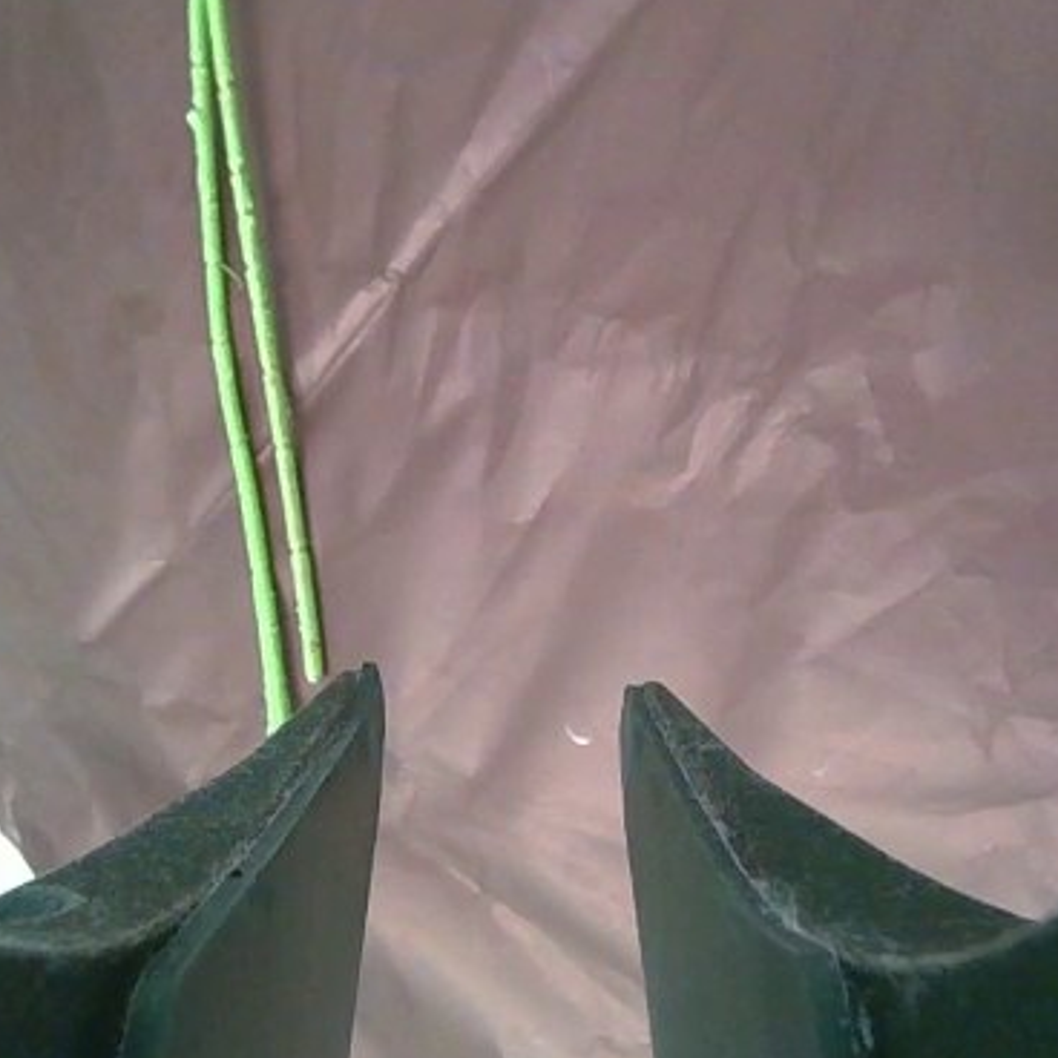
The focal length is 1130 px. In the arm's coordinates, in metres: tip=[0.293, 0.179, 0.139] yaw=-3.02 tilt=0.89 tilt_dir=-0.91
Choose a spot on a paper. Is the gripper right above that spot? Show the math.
Paper: at (881, 389)
Spot straight below the gripper: (806, 575)
Offset right in the image ≈ 0.015 m
Offset up in the image ≈ 0.041 m
Image right, in the arm's axes = (cos(yaw), sin(yaw)) = (cos(-3.02), sin(-3.02)) = (-0.993, -0.121)
Image up, in the arm's axes = (-sin(yaw), cos(yaw)) = (0.121, -0.993)
Move = offset right · image right + offset up · image up = 0.015 · (-0.993, -0.121) + 0.041 · (0.121, -0.993) = (-0.010, -0.043) m
Goal = tip + move = (0.293, 0.179) + (-0.010, -0.043) = (0.283, 0.136) m
Distance to move = √((-0.010)² + (-0.043)²) = 0.044 m
Lined up (within 0.02 m)? 0.044 ≥ 0.02, so no
